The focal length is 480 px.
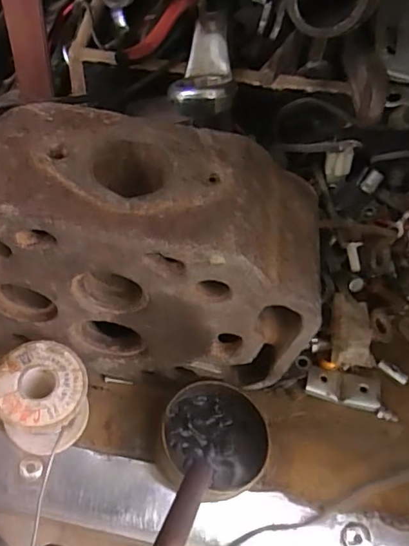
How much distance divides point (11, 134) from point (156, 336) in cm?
13.1

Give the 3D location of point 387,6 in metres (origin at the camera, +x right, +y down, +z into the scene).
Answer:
(0.113, -0.172, 0.344)

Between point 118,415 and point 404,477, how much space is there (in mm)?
182

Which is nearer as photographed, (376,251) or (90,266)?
(90,266)

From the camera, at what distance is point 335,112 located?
1.178 feet

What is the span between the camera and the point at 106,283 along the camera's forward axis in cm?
26.3

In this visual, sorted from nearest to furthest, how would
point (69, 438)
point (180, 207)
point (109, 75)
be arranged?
point (180, 207), point (69, 438), point (109, 75)

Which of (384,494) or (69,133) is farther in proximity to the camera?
(384,494)

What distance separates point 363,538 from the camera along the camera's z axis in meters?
0.306

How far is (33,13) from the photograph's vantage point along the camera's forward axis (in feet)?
0.867

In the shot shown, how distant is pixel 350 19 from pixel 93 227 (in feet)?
0.617

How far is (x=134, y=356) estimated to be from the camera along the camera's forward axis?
0.299 metres

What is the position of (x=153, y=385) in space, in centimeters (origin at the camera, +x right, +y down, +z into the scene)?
(-3.8, 7.8, 32.8)

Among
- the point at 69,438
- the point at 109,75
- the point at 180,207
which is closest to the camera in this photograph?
the point at 180,207

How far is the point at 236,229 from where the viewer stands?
0.214 m

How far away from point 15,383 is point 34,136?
0.449 ft

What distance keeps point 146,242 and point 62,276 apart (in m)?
0.055

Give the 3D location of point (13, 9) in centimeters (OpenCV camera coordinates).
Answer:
(-11.1, -14.9, 26.3)

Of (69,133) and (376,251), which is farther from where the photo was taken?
(376,251)

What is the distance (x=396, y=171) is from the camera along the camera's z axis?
39.4 cm

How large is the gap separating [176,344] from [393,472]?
16.5cm

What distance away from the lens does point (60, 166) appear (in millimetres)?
216

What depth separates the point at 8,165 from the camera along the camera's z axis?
0.700ft
